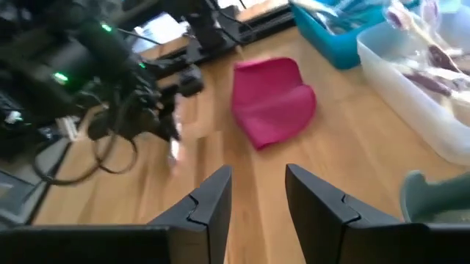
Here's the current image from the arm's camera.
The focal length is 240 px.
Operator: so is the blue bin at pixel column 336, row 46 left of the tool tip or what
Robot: No
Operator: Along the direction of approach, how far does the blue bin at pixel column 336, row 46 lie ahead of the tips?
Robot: I'd say 26.1 centimeters.
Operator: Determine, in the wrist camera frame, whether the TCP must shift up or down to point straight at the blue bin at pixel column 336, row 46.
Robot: Up.
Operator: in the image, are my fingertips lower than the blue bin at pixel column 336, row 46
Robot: Yes.
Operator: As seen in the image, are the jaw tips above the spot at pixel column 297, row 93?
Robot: No.
